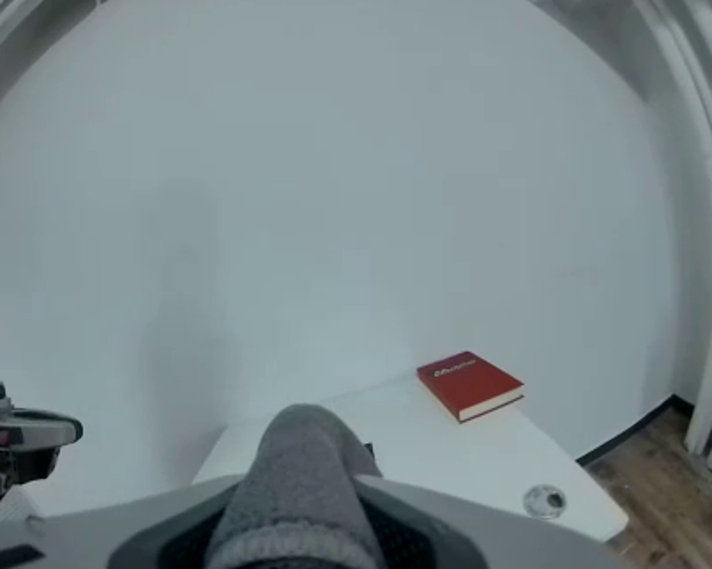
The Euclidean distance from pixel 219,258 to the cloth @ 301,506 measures 77 cm.
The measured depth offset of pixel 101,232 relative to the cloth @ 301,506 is 60 cm.
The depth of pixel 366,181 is 75 cm.
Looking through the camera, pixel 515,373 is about 82 cm away.
